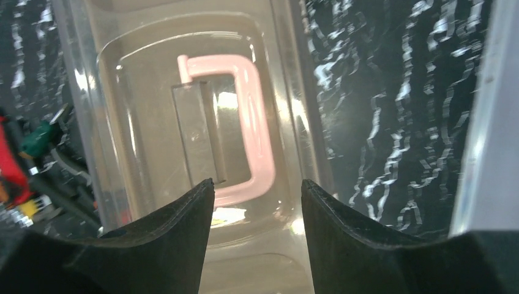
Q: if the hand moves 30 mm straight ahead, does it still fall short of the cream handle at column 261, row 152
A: Yep.
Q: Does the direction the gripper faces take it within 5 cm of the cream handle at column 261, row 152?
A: Yep.
